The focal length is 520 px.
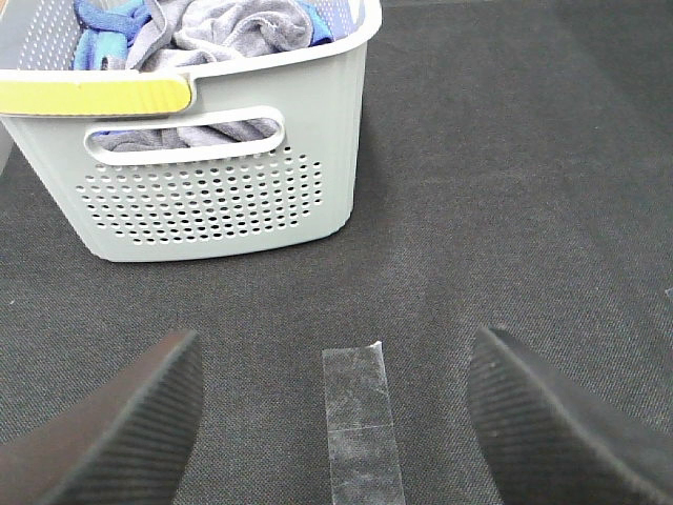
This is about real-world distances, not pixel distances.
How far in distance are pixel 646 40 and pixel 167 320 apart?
0.635 m

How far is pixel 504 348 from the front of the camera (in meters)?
0.104

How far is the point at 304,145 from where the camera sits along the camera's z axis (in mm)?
352

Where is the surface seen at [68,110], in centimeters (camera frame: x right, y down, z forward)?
(-14.9, -6.7, 29.4)

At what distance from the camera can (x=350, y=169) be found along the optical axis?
0.399 metres

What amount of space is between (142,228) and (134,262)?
57mm

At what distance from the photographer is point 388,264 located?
1.418 ft

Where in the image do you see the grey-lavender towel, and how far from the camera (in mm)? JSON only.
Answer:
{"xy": [226, 33], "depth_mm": 505}

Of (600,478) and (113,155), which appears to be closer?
(600,478)

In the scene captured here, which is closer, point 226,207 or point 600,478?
point 600,478

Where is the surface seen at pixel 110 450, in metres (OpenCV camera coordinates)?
(-0.032, 0.031, 0.074)

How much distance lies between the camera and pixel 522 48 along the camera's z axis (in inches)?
24.84

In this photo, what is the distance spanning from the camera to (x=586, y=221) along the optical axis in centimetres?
45.9

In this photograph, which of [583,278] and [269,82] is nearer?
[269,82]

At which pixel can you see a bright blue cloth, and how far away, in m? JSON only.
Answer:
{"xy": [106, 22], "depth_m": 0.502}

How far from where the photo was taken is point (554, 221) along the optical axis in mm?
459

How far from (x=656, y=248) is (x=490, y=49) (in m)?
0.311

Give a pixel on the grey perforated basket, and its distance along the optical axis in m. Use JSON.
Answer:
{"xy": [209, 199], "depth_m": 0.373}

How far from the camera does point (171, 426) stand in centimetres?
10.0

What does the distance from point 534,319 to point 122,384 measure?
0.364 metres
